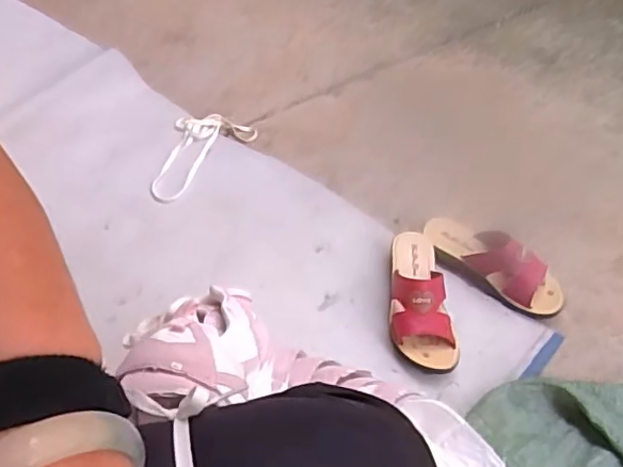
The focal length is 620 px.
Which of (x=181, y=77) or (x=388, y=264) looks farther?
(x=181, y=77)

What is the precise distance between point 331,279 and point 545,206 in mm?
424

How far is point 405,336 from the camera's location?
2.765 ft

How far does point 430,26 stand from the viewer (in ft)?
4.763

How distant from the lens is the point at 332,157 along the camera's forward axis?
1152 mm

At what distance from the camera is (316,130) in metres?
1.190

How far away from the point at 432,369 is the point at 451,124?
2.025ft

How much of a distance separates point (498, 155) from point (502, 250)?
0.350 meters

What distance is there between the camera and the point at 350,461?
310mm

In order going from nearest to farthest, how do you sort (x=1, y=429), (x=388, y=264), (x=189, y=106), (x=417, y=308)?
(x=1, y=429) → (x=417, y=308) → (x=388, y=264) → (x=189, y=106)

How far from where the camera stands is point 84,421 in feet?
0.597

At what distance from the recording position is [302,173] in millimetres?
1098

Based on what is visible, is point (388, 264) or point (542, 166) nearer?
point (388, 264)

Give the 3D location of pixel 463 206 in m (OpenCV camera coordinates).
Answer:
(0.272, -0.049, 1.102)

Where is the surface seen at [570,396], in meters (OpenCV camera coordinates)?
(0.333, 0.209, 0.792)

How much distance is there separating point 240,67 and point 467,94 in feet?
1.610

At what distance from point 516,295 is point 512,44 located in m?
0.730

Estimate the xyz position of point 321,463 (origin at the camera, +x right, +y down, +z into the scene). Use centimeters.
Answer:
(0.5, 11.6, 31.1)

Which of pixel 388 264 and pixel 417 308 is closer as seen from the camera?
pixel 417 308

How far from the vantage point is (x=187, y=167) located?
110.4 centimetres

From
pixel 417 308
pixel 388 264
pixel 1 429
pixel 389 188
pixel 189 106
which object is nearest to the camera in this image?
pixel 1 429

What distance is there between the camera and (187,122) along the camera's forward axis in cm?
116.5

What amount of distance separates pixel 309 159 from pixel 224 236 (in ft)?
0.776
